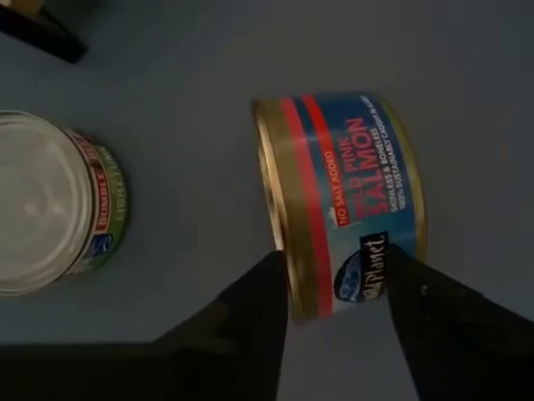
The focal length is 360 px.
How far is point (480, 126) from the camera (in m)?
0.180
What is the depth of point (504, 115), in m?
0.179
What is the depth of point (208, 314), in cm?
6.5
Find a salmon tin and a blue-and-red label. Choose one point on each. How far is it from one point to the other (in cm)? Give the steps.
Salmon tin: pixel (338, 162), depth ≈ 10.1 cm
Blue-and-red label: pixel (345, 137), depth ≈ 10.4 cm
Gap across the image ≈ 0.8 cm
Depth gap = 10.4 - 10.1 = 0.3 cm
Total distance = √(gap across the image² + depth gap²) = √(0.8² + 0.3²) = 0.9 cm
